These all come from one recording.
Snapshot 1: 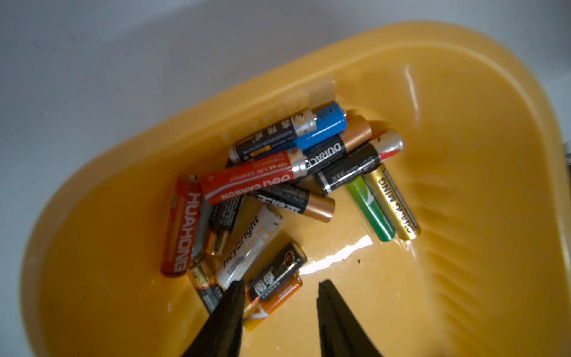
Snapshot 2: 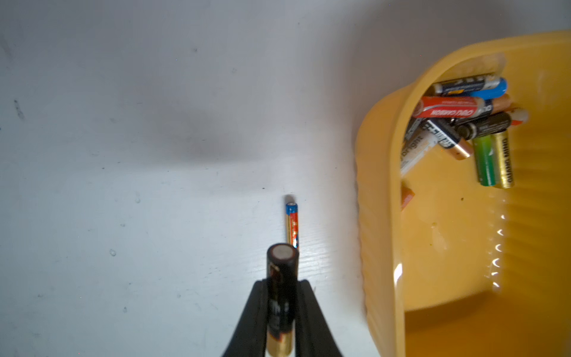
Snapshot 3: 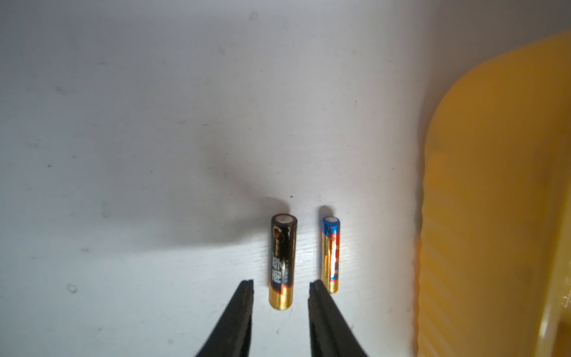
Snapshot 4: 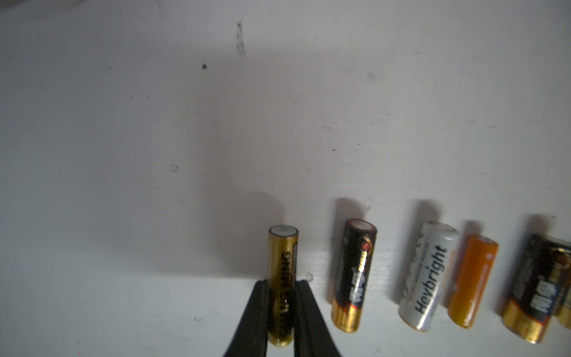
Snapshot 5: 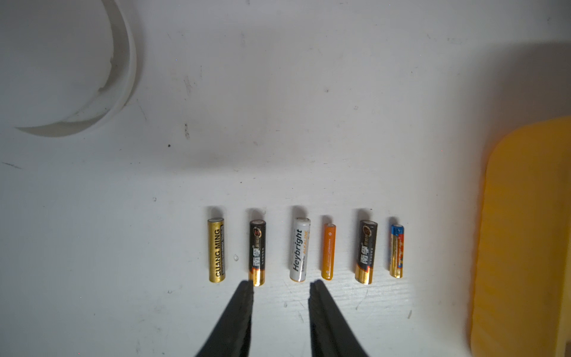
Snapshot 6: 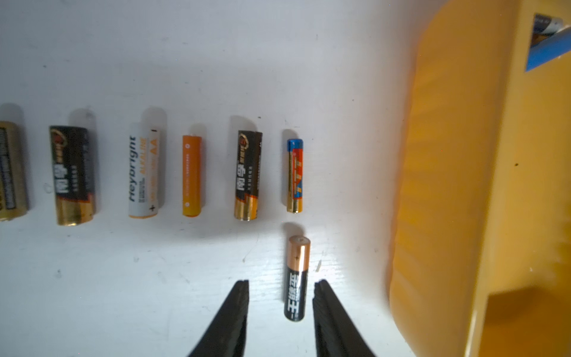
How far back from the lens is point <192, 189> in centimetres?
Roughly 11.4 cm

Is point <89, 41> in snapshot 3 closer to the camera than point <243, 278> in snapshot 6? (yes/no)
Yes

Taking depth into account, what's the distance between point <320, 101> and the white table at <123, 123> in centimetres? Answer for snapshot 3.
Roughly 9.4 cm

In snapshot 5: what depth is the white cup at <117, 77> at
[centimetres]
Roughly 14.8 cm

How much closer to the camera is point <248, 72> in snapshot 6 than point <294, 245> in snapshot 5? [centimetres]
4.8 cm

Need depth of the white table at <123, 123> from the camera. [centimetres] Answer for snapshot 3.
Roughly 9.2 cm

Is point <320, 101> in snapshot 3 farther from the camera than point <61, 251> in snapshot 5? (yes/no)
No

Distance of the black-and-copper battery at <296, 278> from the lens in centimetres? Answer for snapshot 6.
Roughly 12.3 cm

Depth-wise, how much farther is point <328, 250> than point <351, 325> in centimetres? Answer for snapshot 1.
Roughly 5.9 cm

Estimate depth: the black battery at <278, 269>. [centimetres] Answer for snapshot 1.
Roughly 11.1 cm

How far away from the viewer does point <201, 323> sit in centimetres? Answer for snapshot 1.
Roughly 11.5 cm

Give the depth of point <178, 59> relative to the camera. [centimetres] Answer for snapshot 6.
Roughly 11.4 cm

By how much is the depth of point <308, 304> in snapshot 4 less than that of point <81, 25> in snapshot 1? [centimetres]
2.2 cm

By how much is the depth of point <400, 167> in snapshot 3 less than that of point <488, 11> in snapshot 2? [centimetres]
4.2 cm

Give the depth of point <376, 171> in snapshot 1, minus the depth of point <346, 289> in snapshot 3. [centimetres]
-2.3 cm

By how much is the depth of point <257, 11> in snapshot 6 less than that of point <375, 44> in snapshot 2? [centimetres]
3.4 cm

